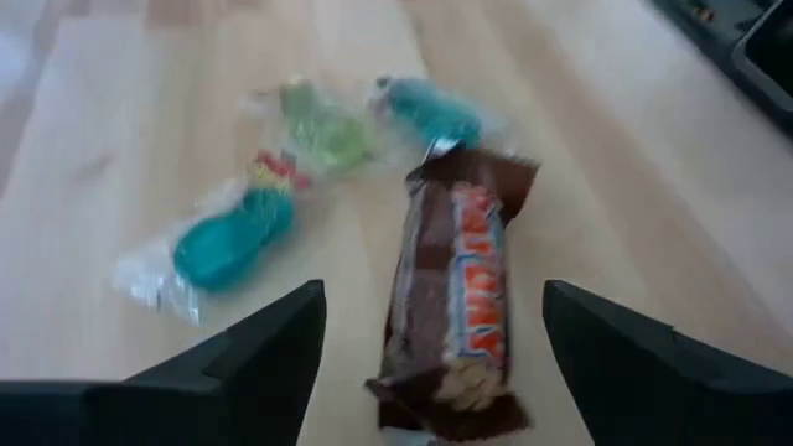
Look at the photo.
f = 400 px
What would a ruler say the teal candy at (216, 253) is, lengthwise in centimetres? Answer in JSON. Answer: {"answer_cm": 4.1}
Camera distance of the teal candy at (216, 253) in centimetres? Answer in JSON. Answer: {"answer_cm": 12.9}
